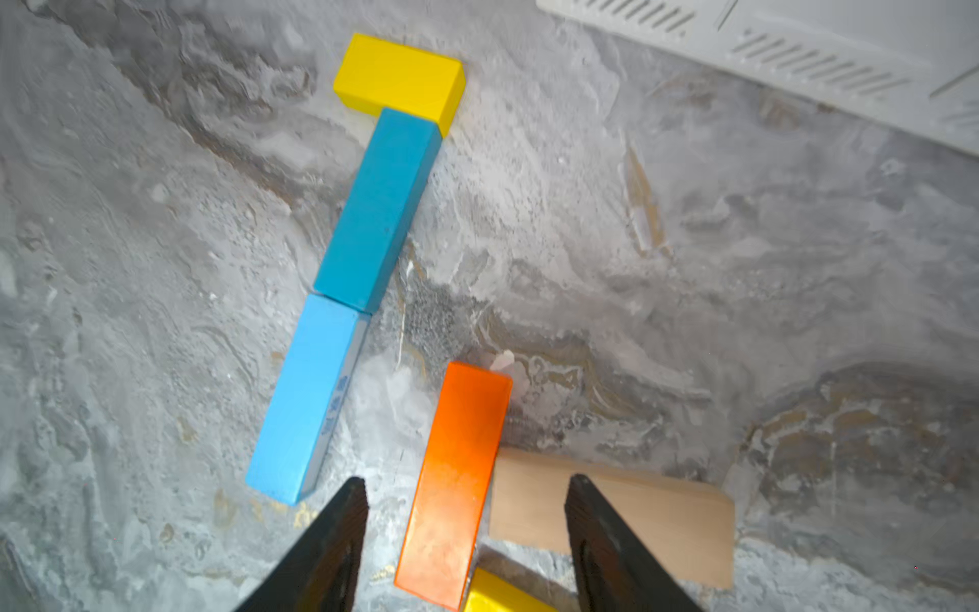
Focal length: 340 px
The camera sees the yellow block at (399, 77) at a depth of 0.17m.
The camera is separated from the teal block at (406, 141) by 0.17m.
In camera coordinates, the orange block at (467, 428) has a depth of 0.14m.
A ruler laid along the teal block at (406, 141) would read about 0.09m.
The width across the teal block at (406, 141) works out to 0.03m.
